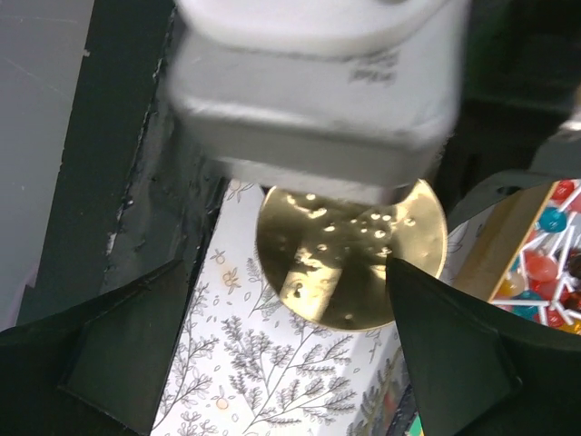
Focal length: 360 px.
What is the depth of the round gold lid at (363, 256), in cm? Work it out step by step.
Physical size ≈ 7.9 cm
Endpoints: (260, 261), (445, 253)
Size in pixels = √((445 - 260)² + (261 - 253)²) = 185 px
Distance from the camera = focal length × physical size / size in pixels = 360 × 7.9 / 185 = 15.4 cm
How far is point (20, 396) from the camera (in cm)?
5.9
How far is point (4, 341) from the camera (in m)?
0.067
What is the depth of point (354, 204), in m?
0.150
